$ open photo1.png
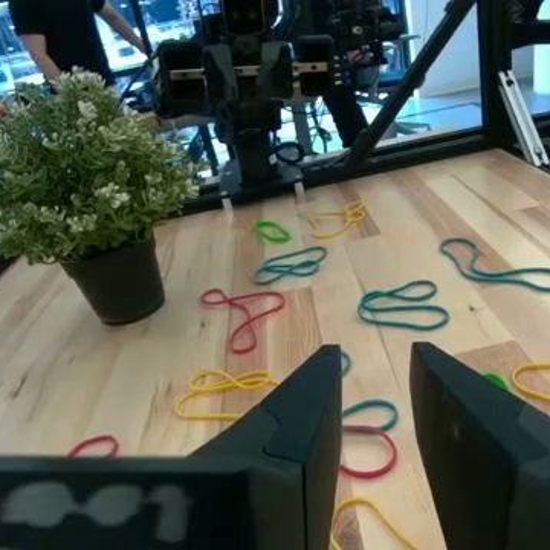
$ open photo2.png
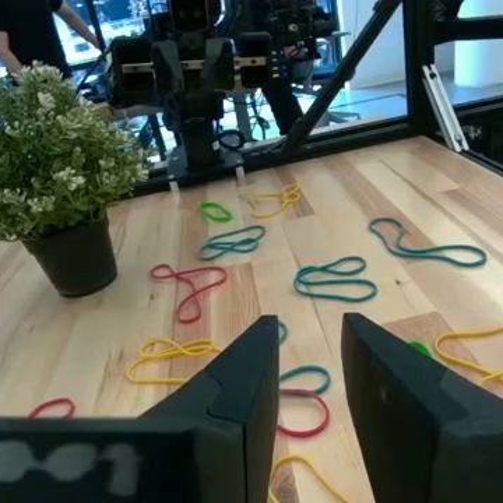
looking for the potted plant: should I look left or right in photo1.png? left
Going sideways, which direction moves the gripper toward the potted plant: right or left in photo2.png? left
